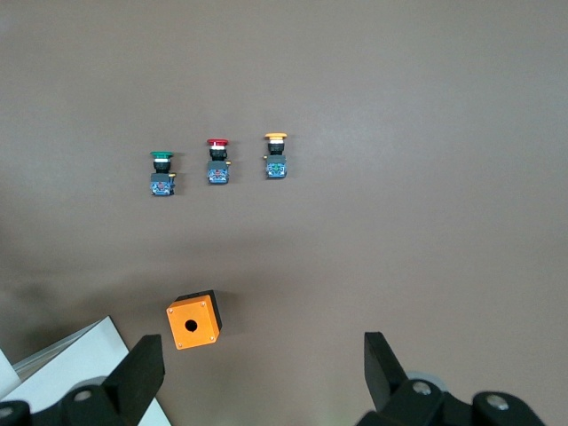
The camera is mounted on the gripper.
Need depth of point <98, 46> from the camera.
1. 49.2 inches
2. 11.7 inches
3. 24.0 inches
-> 3
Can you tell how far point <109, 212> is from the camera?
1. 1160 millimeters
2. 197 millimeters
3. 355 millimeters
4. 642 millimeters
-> 4
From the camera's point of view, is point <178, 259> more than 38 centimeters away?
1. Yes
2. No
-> 1
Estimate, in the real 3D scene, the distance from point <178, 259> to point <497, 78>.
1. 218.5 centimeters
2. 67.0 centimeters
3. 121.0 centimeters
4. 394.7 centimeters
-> 2
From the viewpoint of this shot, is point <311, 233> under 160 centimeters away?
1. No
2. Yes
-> 2
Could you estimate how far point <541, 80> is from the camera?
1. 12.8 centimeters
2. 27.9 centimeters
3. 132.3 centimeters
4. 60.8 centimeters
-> 4
